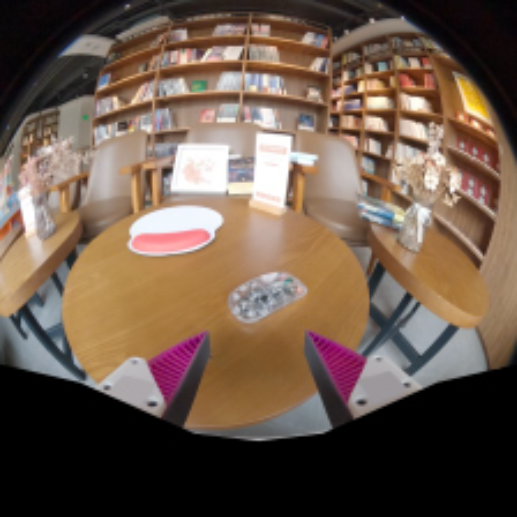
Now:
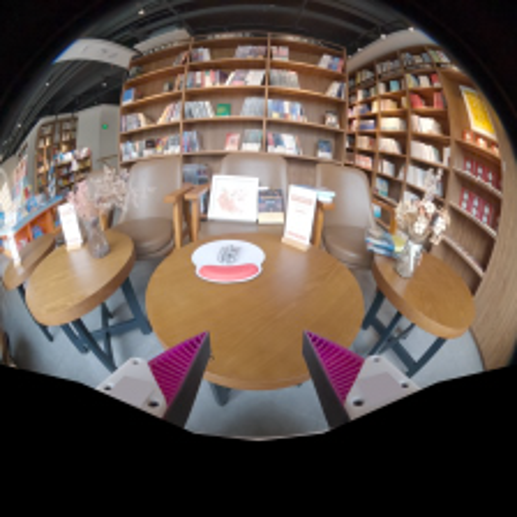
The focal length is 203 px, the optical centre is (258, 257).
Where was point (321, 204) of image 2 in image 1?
[301, 167]
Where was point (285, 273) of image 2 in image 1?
[248, 241]
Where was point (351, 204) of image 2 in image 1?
[337, 174]
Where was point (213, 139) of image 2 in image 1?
[187, 116]
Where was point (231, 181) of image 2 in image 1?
[199, 150]
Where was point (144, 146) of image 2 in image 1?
[116, 128]
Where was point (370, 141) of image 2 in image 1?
[355, 121]
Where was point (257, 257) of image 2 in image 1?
[212, 222]
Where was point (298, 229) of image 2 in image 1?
[270, 189]
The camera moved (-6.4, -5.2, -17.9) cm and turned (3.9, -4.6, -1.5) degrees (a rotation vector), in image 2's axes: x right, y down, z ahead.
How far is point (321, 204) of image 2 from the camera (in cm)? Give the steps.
In image 1: (301, 167)
Lens distortion: too large to triangulate
Depth by eye ≈ 97.2 cm
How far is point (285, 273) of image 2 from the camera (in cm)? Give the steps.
In image 1: (248, 241)
Lens distortion: small
Without the rotation = (248, 241) rotated by (-3.9, 4.6, 1.5) degrees = (265, 255)
Shift in x = 265 - 285 = -20 px
Pixels from centre = 265 - 258 = 7 px
Depth = (focal length × move right - pixels from centre × move ahead) / shift = (203 × (-6.4) - 7 × (-17.9)) / (-20) = (-1299.2 - (-125.3)) / (-20) = -1173.9 / (-20) = 58.7 cm
